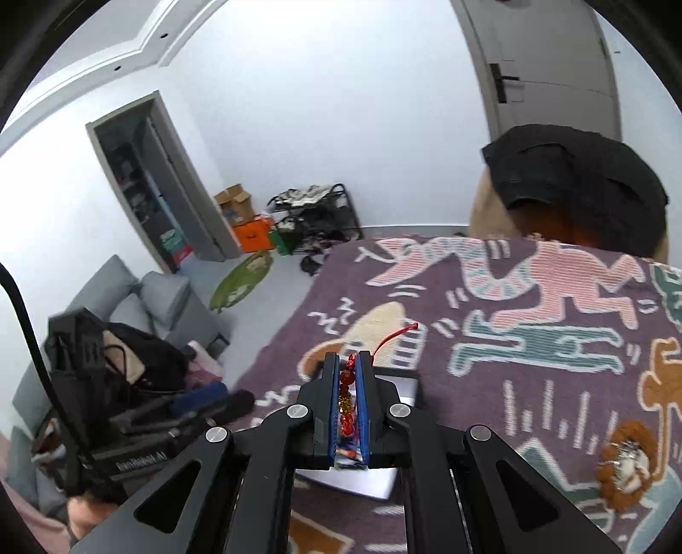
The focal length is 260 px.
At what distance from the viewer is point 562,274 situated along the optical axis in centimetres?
27.4

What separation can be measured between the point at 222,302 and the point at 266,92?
1.699 metres

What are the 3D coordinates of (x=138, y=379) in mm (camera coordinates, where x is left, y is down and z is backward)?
(777, 325, -721)

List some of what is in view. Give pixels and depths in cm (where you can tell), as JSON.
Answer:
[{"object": "box", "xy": [405, 385], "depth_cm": 21.6}, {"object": "brown bead bracelet", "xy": [624, 462]}, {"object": "cloth", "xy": [533, 324], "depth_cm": 25.8}, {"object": "red bead bracelet", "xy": [346, 398]}]

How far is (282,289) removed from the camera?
187.6cm

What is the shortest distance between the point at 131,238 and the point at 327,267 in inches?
81.49

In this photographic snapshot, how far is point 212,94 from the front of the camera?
150.8 centimetres

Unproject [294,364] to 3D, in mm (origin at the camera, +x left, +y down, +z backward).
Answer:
(67, 94, -336)

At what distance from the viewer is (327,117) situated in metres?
1.424

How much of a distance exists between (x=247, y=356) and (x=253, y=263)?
115.9cm

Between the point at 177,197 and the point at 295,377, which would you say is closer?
the point at 295,377

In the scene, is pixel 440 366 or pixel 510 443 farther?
pixel 440 366

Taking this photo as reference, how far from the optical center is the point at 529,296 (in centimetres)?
28.8

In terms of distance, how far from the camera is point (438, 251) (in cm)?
39.0

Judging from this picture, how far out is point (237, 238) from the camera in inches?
99.37

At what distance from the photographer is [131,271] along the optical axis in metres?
1.617

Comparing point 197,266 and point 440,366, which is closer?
point 440,366

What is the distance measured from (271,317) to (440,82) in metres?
1.765
